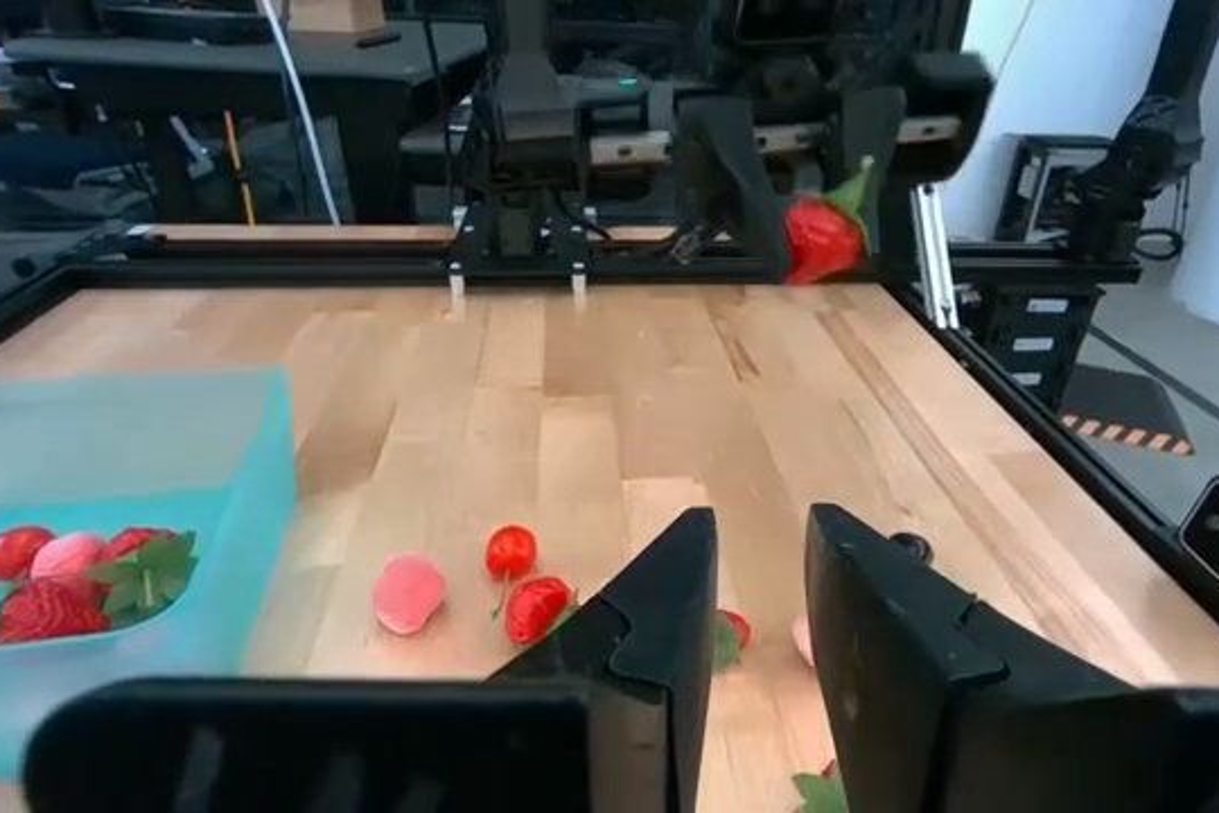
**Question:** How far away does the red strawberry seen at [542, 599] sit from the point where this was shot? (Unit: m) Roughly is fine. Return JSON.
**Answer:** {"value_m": 0.30}

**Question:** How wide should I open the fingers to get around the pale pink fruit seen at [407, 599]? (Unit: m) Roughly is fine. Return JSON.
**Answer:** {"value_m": 0.03}

